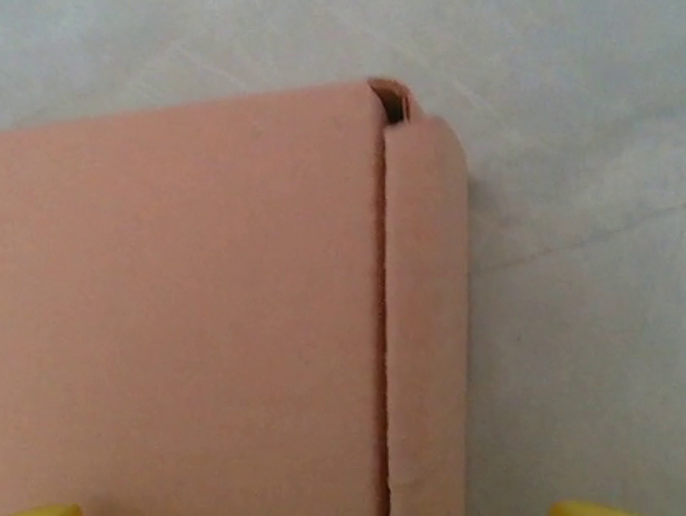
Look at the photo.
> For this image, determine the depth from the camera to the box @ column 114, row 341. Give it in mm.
Approximately 92 mm.
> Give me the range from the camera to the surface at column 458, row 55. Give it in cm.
It's 11.9 cm away.
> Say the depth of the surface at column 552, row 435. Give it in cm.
The surface at column 552, row 435 sits about 11.1 cm away.
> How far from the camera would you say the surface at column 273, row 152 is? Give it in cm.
Approximately 8.7 cm.
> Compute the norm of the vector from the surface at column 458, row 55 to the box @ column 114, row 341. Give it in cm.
Best guess: 7.7 cm.
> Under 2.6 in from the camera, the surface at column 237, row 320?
No.
